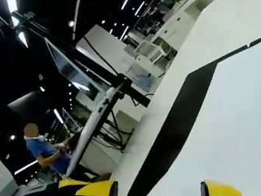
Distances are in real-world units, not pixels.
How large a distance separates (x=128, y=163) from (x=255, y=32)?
41.0cm

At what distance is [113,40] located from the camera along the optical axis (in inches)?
180.45

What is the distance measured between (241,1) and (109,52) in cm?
426.2

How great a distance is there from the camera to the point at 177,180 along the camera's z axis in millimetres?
185

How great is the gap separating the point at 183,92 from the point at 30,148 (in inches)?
79.29

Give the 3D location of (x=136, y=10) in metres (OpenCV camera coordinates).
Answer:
(0.093, -2.996, 4.982)

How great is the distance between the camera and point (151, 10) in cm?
468.2

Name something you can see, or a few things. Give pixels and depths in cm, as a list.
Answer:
- blank page (248,125): 13.4 cm

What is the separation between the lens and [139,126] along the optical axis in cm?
49.4

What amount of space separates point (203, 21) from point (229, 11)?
8.82 inches

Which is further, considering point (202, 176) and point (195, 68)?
point (195, 68)

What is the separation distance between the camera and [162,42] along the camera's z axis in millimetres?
2992

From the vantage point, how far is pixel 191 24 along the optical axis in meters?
2.147

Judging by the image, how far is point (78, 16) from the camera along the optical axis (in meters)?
3.772

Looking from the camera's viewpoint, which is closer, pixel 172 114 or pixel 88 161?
pixel 172 114

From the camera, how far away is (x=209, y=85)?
0.882 ft

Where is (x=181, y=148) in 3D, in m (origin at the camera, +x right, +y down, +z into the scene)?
(0.077, 0.077, 0.230)

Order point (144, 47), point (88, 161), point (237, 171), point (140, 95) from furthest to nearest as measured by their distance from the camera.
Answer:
point (144, 47)
point (88, 161)
point (140, 95)
point (237, 171)
